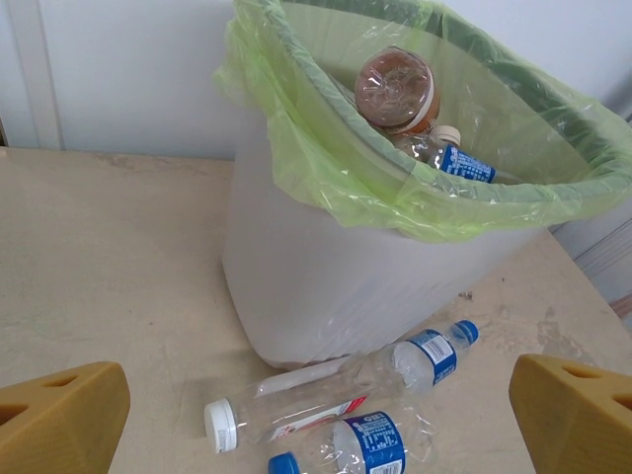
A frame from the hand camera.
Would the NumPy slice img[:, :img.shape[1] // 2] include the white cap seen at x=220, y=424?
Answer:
Yes
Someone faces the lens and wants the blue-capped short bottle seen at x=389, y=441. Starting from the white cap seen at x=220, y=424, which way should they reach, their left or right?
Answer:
Left
